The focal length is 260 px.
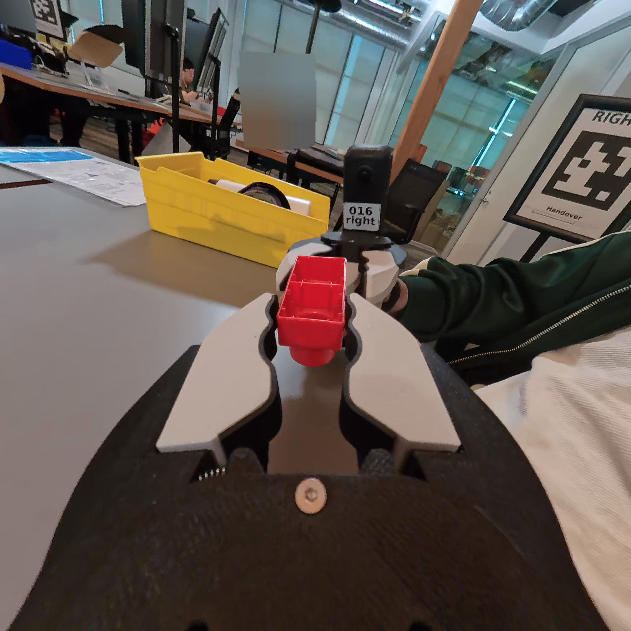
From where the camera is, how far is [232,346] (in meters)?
0.092

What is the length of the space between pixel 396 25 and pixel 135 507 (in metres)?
6.796

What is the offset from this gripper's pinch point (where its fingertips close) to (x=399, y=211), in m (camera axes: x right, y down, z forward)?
(0.771, -0.944, 2.283)

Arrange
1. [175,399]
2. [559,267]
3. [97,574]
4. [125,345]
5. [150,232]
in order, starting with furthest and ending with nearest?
[150,232], [559,267], [125,345], [175,399], [97,574]

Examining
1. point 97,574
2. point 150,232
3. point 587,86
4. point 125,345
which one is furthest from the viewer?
point 587,86

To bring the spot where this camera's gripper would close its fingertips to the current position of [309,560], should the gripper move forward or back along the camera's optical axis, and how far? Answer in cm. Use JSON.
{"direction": "back", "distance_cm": 10.2}

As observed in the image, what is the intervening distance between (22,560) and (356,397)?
0.183 m

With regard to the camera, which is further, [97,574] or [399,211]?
[399,211]

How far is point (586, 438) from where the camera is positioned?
0.229 meters

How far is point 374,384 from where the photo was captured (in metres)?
0.078

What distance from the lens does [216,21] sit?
3.694 ft

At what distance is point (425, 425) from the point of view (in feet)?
0.219

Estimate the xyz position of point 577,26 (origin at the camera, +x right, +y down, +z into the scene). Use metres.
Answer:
(2.567, -2.835, 2.596)

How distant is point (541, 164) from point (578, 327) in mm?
671

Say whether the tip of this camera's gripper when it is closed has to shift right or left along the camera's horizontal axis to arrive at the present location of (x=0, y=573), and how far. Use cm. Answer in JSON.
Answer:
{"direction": "left", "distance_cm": 14.1}

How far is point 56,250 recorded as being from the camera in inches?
12.39

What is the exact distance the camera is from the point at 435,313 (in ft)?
1.222

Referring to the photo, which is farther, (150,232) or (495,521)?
(150,232)

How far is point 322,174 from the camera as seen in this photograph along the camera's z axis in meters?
1.607

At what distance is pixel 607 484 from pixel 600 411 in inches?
2.26

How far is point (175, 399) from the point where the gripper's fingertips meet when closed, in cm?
8.7

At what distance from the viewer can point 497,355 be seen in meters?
0.367

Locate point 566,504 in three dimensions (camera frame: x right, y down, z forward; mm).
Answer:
(193, 146, 204)

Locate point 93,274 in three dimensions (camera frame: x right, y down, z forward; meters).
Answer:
(-0.252, -0.046, 0.301)

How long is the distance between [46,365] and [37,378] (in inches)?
0.47

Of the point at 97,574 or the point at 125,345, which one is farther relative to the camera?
the point at 125,345

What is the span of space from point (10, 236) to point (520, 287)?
25.59 inches
